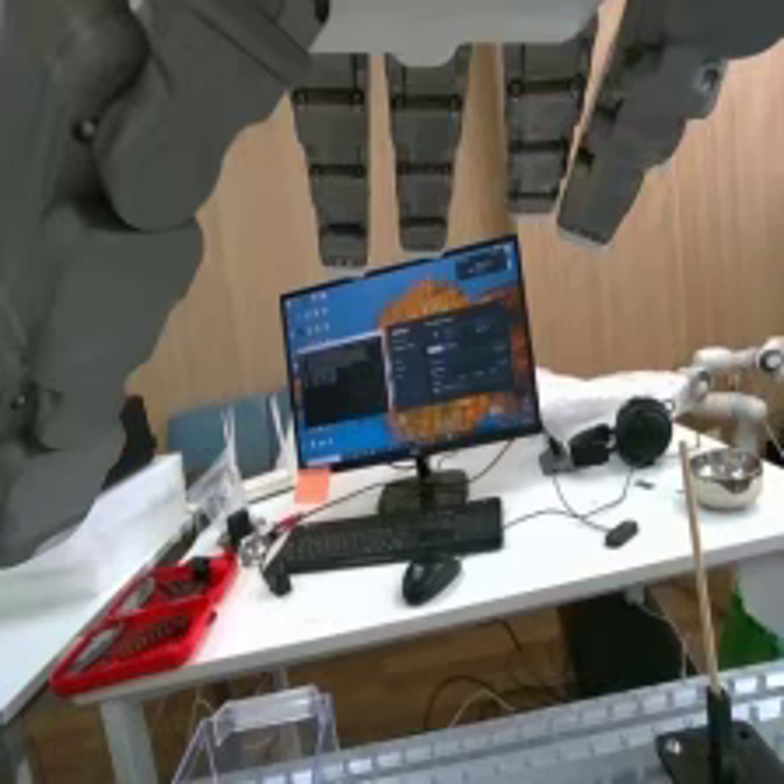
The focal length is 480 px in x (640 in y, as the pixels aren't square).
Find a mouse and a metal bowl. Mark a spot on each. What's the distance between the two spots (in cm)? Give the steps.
Mouse: pixel (425, 579), depth ≈ 72.2 cm
Metal bowl: pixel (722, 477), depth ≈ 76.0 cm
Difference across the image ≈ 49.0 cm
Depth difference = 76.0 - 72.2 = 3.8 cm
Distance = √(difference across the image² + depth difference²) = √(49.0² + 3.8²) = 49.1 cm
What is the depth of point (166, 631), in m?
0.768
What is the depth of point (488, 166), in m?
2.690
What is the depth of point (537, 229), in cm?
247.8
